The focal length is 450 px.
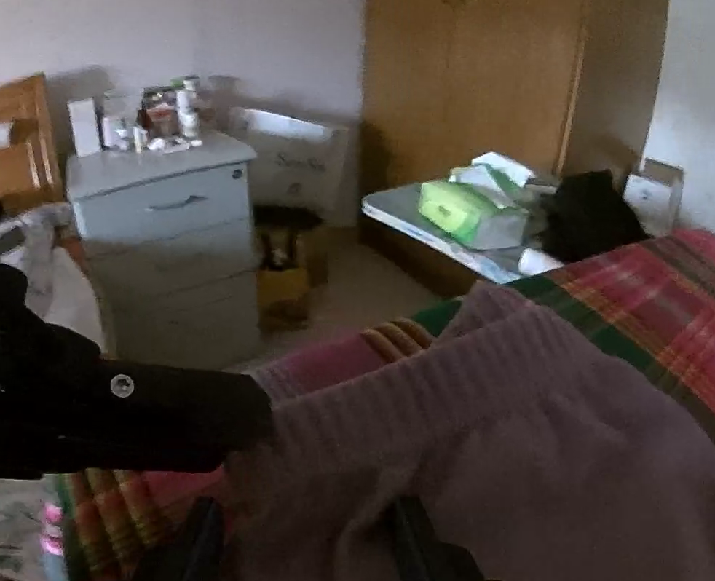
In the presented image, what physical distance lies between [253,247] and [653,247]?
0.891 m

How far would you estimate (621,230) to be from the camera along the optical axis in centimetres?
60.5

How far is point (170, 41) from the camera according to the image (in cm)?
110.9

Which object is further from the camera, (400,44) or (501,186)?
(400,44)

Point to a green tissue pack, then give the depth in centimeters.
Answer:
(460,211), 60.1 centimeters

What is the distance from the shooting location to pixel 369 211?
2.309 ft

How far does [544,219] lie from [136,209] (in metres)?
0.769

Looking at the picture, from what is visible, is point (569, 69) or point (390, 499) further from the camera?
point (569, 69)

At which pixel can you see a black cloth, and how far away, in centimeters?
(591, 218), 61.5 centimeters

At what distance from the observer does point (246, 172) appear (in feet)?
3.154

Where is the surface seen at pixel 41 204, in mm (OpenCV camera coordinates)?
(-735, -250, 878)

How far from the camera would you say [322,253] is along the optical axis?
1457 millimetres

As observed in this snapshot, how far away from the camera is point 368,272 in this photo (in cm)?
161.5

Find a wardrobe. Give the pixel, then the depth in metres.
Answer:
(496, 36), 1.035 metres

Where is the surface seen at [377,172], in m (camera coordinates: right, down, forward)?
(0.078, -0.438, 1.619)

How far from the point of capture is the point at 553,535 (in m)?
0.108

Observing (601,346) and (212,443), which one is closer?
(212,443)

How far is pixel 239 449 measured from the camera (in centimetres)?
10.0

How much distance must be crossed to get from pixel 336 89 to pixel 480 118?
566 mm

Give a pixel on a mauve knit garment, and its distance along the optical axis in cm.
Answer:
(533, 473), 11.6 cm

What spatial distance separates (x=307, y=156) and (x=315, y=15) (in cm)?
54.5

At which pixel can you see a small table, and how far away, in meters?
(387, 211), 0.683 meters
